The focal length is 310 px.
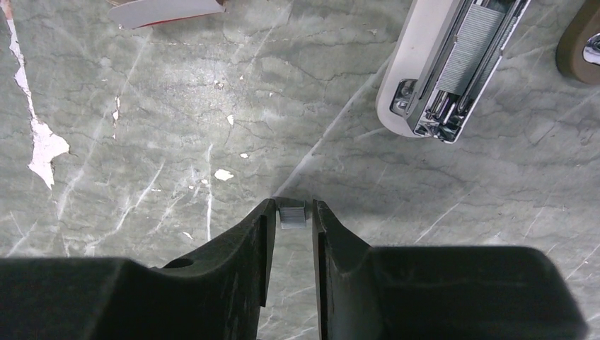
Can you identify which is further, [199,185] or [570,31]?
[199,185]

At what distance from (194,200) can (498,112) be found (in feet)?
0.471

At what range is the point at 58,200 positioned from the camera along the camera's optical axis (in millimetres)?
156

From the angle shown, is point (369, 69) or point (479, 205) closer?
point (369, 69)

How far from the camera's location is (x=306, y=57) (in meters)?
0.116

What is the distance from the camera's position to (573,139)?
0.131m

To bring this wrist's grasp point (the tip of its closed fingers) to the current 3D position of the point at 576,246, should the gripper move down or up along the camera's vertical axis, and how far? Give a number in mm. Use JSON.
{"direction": "down", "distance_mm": 23}

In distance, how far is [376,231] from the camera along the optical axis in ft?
0.528

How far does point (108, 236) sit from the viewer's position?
0.168 metres

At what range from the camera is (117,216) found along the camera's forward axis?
0.161 meters

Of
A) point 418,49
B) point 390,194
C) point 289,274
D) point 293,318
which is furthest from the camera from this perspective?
point 293,318

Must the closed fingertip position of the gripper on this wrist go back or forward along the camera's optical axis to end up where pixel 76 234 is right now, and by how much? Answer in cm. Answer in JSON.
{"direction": "forward", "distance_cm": 2.0}

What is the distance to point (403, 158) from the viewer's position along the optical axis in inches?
5.43

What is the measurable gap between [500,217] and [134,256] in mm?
201

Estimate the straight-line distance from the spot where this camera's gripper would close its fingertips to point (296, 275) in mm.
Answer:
55

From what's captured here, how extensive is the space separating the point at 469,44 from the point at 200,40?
3.59 inches

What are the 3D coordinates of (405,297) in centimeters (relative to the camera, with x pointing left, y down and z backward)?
(-1.0, 1.3, -3.1)

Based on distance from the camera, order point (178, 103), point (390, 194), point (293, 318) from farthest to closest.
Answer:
point (293, 318) > point (390, 194) > point (178, 103)

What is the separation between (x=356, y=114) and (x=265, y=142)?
41 mm

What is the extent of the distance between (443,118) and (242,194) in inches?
3.79

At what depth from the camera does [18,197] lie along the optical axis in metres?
0.156

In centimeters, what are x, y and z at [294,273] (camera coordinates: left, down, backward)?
(0.6, 6.1, -18.0)

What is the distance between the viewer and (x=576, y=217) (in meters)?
0.153

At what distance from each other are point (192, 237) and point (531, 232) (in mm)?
180

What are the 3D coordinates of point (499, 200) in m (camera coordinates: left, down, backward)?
(-0.095, 0.016, -0.149)

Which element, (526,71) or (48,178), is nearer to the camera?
(526,71)

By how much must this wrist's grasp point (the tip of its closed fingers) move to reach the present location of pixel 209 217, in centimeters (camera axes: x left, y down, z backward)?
(4.4, 0.7, -1.0)
